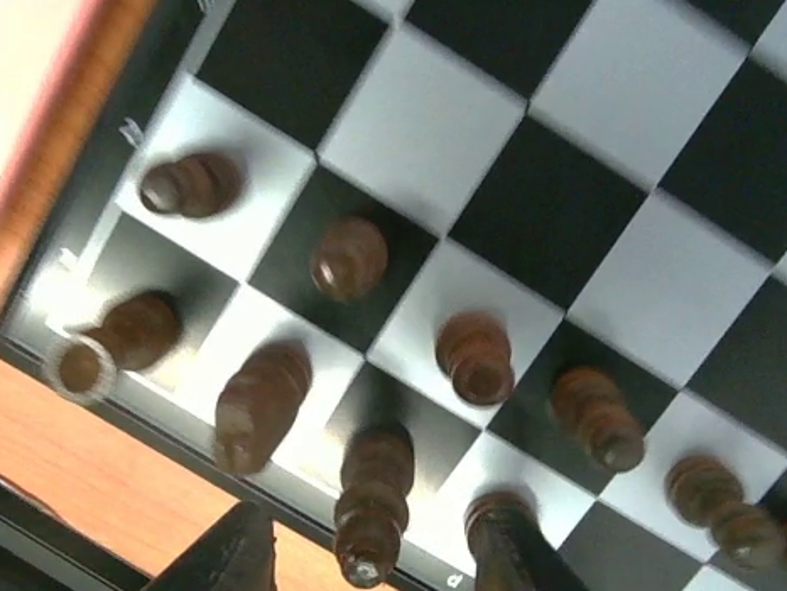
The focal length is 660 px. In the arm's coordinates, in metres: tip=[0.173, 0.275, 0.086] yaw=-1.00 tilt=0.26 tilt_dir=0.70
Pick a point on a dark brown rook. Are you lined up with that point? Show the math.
Dark brown rook: at (262, 395)
Where the gripper would land: (391, 411)
Offset right in the picture ≈ -0.023 m
Offset up in the picture ≈ 0.012 m
Picture right, in the arm's axes = (cos(yaw), sin(yaw)) = (cos(-1.00), sin(-1.00)) = (0.540, -0.841)
Picture up, in the arm's axes = (-sin(yaw), cos(yaw)) = (0.841, 0.540)
Move = offset right * picture right + offset up * picture up = -0.023 * (0.540, -0.841) + 0.012 * (0.841, 0.540) = (-0.002, 0.026) m
Target = tip + move = (0.173, 0.275) + (-0.002, 0.026) = (0.171, 0.301) m
Distance to move = sqrt((-0.002)^2 + 0.026^2) = 0.026 m
Lined up (within 0.02 m)? 0.026 >= 0.02, so no
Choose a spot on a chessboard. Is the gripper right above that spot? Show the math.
Chessboard: at (618, 129)
Where the gripper would land: (391, 411)
Offset right in the picture ≈ 0.046 m
Offset up in the picture ≈ 0.062 m
Picture right, in the arm's axes = (cos(yaw), sin(yaw)) = (cos(-1.00), sin(-1.00)) = (0.540, -0.841)
Picture up, in the arm's axes = (-sin(yaw), cos(yaw)) = (0.841, 0.540)
Move = offset right * picture right + offset up * picture up = 0.046 * (0.540, -0.841) + 0.062 * (0.841, 0.540) = (0.077, -0.005) m
Target = tip + move = (0.173, 0.275) + (0.077, -0.005) = (0.250, 0.270) m
Distance to move = sqrt(0.077^2 + (-0.005)^2) = 0.077 m
Lined up (within 0.02 m)? 0.077 >= 0.02, so no
